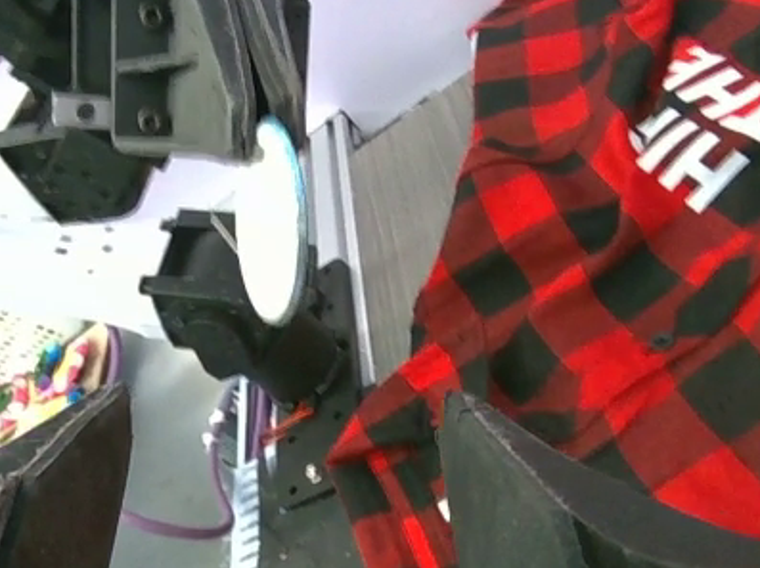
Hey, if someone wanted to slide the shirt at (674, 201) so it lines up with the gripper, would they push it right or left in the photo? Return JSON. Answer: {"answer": "left"}
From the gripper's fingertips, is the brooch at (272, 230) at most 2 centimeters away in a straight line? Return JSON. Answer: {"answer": false}
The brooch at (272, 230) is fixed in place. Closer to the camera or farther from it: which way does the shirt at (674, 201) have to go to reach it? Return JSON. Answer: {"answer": "closer"}
